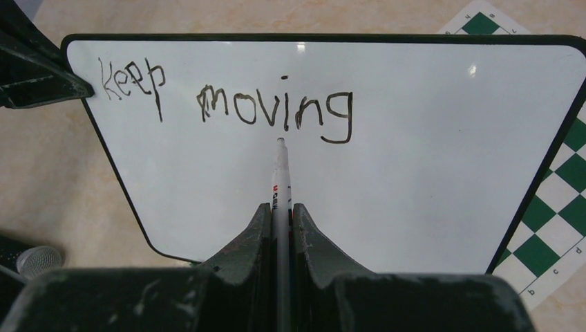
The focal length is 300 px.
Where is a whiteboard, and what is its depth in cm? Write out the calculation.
Location: (412, 186)
Edges: (107, 153), (554, 154)
Span in pixels = sqrt((554 - 107)**2 + (154 - 153)**2) = 447 px
Physical span ~ 41.9 cm
Distance = focal length * physical span / span in pixels = 300 * 41.9 / 447 = 28.1 cm
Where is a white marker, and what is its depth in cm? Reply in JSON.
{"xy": [281, 178], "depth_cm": 15.9}
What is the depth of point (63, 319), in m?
0.030
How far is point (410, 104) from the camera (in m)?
0.225
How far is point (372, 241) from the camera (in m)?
0.315
